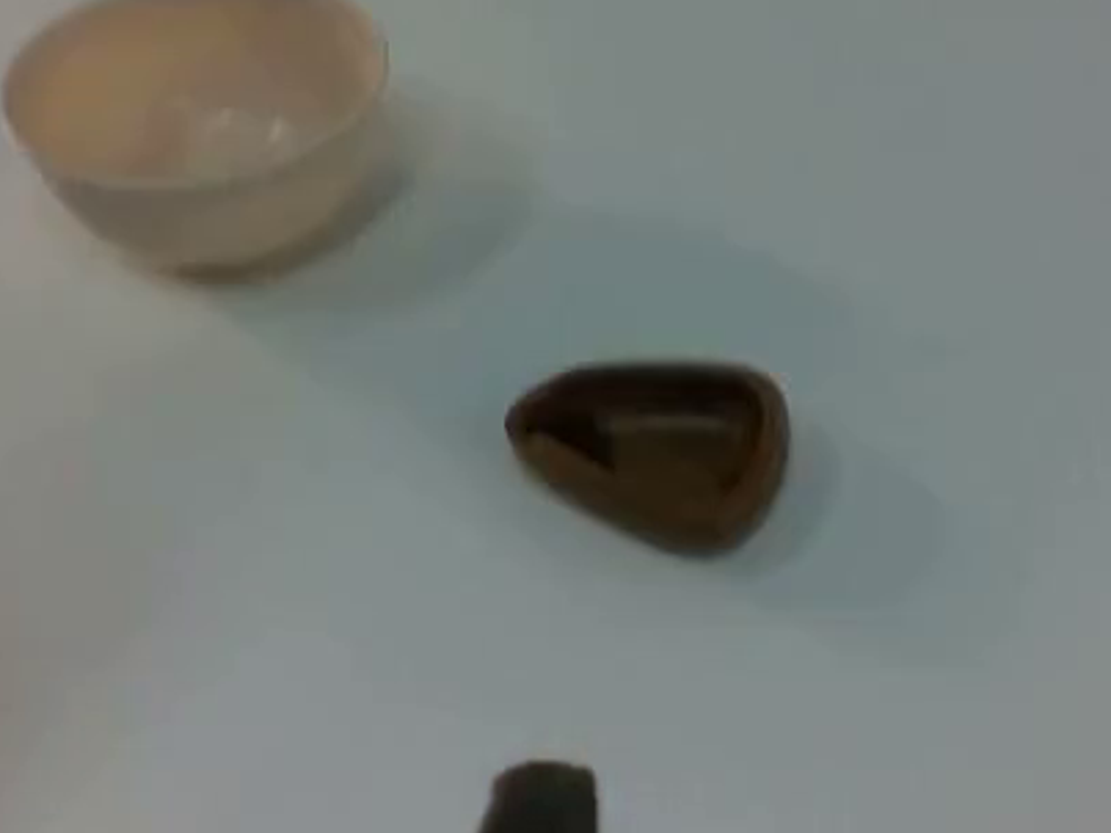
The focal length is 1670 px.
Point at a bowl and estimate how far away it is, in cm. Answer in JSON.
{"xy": [197, 108], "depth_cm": 70.6}
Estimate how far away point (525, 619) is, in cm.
53.1
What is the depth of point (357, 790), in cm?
48.9
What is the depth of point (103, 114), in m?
0.68
